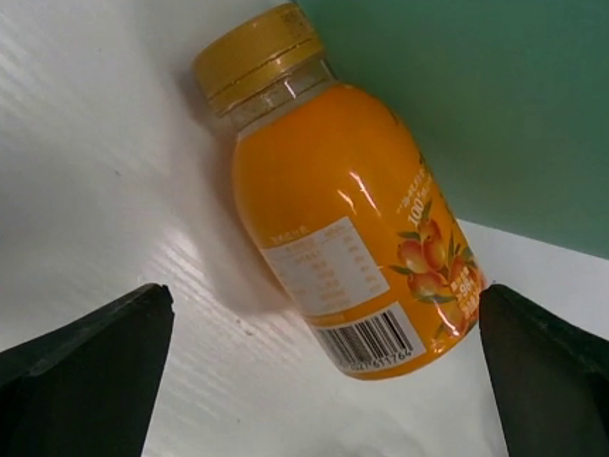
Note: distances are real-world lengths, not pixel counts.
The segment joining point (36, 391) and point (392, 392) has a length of twenty-one centimetres.
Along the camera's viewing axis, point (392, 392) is twenty-seven centimetres out.
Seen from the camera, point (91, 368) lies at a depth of eleven centimetres.
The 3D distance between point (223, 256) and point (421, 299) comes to eight centimetres.
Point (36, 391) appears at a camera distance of nine centimetres.
